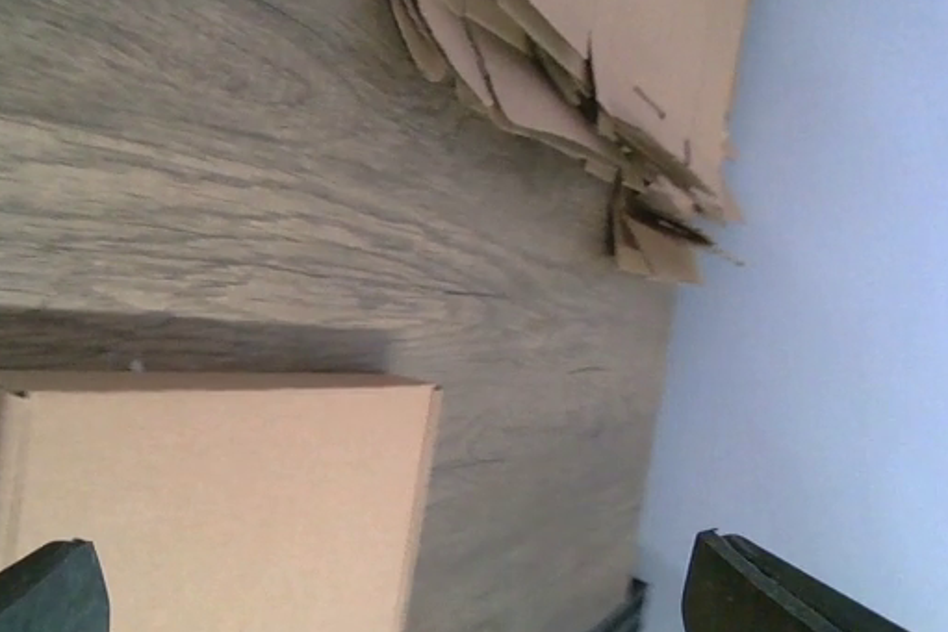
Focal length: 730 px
The side of the gripper that the box at <249, 505> is on is the left.
The box at <249, 505> is at a depth of 0.25 m.
